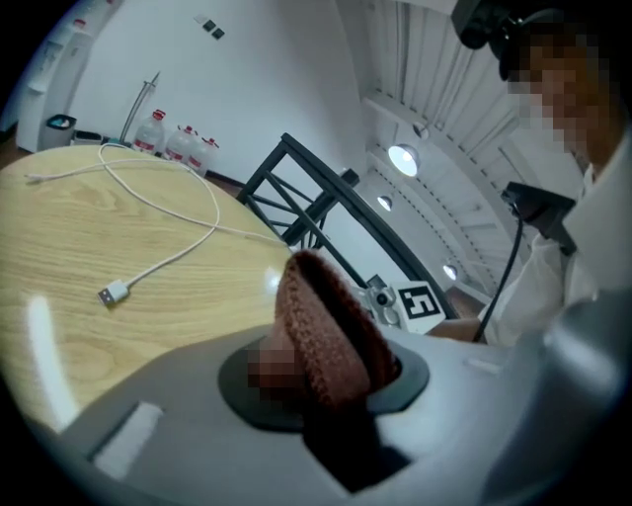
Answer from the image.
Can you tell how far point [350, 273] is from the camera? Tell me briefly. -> 0.61 m or so.
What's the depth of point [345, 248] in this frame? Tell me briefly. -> I'd estimate 3.86 m.
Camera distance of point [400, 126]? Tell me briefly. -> About 2.22 m.
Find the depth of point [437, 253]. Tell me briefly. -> 3.65 m or so.
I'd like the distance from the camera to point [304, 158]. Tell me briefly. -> Point [304, 158] sits about 0.62 m away.
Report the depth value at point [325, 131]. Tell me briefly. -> 2.27 m, roughly.
